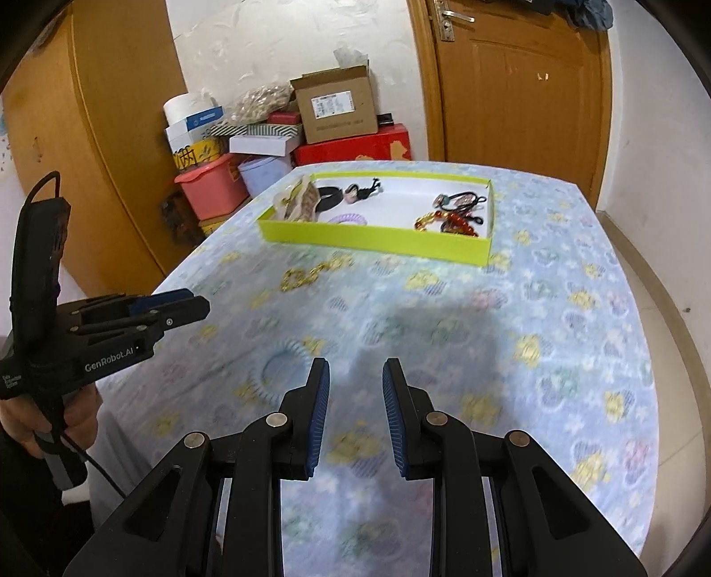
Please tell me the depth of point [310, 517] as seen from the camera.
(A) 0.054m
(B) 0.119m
B
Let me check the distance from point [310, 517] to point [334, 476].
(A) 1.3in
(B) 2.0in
A
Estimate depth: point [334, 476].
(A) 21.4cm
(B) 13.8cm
B
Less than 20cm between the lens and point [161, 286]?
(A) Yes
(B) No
B
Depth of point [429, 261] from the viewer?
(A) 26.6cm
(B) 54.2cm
A
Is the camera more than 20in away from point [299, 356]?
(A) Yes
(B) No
B
